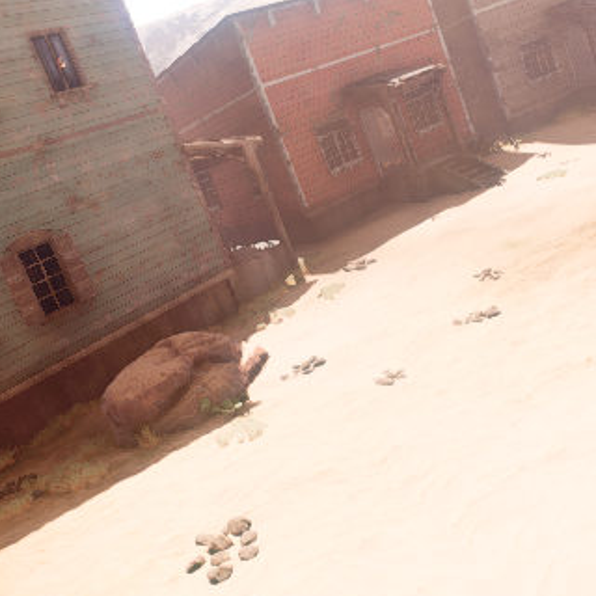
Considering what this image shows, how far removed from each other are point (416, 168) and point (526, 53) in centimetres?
783

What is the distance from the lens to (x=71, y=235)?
461 inches

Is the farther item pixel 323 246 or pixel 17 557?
pixel 323 246

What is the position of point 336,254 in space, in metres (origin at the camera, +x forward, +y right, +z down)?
(15.68, 0.99, -1.22)

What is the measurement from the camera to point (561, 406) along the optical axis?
4.96 meters

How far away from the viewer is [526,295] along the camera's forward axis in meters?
8.97

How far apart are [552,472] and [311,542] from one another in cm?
165

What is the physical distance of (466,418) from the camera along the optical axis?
17.7ft

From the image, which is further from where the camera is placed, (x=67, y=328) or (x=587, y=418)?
(x=67, y=328)

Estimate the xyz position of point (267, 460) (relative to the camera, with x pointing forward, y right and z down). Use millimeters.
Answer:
(6254, -322, 1618)

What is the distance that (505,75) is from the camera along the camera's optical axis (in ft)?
71.8

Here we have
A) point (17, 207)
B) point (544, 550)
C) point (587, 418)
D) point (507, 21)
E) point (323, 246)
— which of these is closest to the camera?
point (544, 550)

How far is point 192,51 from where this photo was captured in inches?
734

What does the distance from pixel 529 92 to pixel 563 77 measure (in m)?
1.56

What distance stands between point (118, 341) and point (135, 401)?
404 cm

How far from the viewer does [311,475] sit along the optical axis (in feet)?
17.8

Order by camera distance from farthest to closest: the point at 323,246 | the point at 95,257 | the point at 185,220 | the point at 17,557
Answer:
the point at 323,246 → the point at 185,220 → the point at 95,257 → the point at 17,557

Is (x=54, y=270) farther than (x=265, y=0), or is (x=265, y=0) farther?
(x=265, y=0)

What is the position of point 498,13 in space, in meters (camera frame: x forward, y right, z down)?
(21.34, 7.43, -10.61)

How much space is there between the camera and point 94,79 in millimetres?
12094

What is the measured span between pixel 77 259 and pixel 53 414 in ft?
9.78

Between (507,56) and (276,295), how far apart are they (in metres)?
14.6

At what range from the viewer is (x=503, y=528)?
3.58 meters
